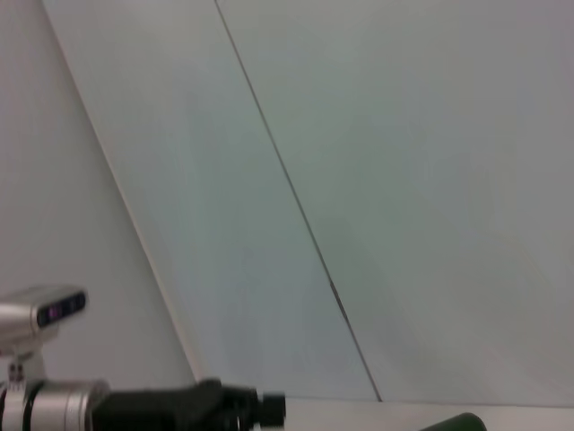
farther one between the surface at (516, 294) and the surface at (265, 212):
The surface at (265, 212).
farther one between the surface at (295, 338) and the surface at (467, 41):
The surface at (295, 338).
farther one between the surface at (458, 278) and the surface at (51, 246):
The surface at (51, 246).
